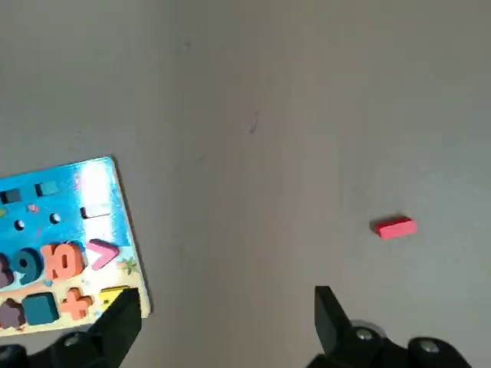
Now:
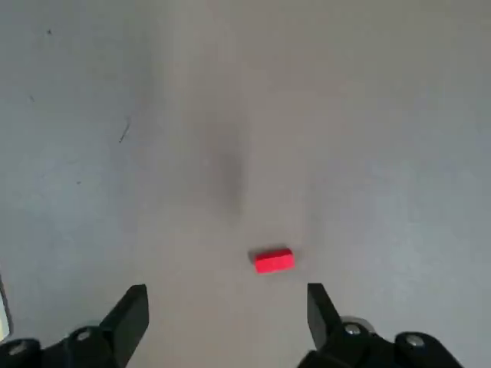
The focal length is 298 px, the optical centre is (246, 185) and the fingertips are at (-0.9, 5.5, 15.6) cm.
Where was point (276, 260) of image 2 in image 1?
[398, 226]
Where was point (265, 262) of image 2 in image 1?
[387, 229]
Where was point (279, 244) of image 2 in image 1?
[398, 214]
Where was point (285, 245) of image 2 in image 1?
[404, 215]
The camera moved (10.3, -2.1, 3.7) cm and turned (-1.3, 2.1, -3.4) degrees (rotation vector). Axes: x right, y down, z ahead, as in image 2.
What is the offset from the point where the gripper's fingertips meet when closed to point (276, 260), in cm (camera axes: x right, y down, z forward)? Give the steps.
In image 1: (398, 226)
Lens distortion: small
Without the rotation = (398, 226) rotated by (1.3, -2.1, 3.4) degrees = (382, 227)
Shift in x = 382 - 276 = 106 px
Pixels from centre = 382 - 246 = 136 px
Depth = (focal length * move right - pixels from centre * move ahead) / shift = (298 * 10.3 - 136 * 3.7) / 106 = (3069.4 - 503.2) / 106 = 2566.2 / 106 = 24.2 cm
Right of the camera = (x - centre x) * depth / focal length = (276 - 246) * 24.2 / 298 = 2.4 cm
Down from the camera = (y - centre y) * depth / focal length = (260 - 185) * 24.2 / 298 = 6.1 cm
Offset = (right, down, depth) - fingertips = (2.4, 6.1, 24.2) - (-0.9, 5.5, 15.6) = (3.3, 0.6, 8.6) cm
Between the fingers? no
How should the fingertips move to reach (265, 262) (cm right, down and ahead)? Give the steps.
In image 1: (387, 229)
Lens distortion: small
Without the rotation = (387, 229) rotated by (1.3, -2.1, 3.4) degrees = (371, 229)
Shift in x = 371 - 265 = 106 px
Pixels from centre = 371 - 246 = 125 px
Depth = (focal length * move right - pixels from centre * move ahead) / shift = (298 * 10.3 - 125 * 3.7) / 106 = (3069.4 - 462.5) / 106 = 2606.9 / 106 = 24.6 cm
Right of the camera = (x - centre x) * depth / focal length = (265 - 246) * 24.6 / 298 = 1.6 cm
Down from the camera = (y - centre y) * depth / focal length = (262 - 185) * 24.6 / 298 = 6.4 cm
Offset = (right, down, depth) - fingertips = (1.6, 6.4, 24.6) - (-0.9, 5.5, 15.6) = (2.5, 0.9, 9.0) cm
Between the fingers? no
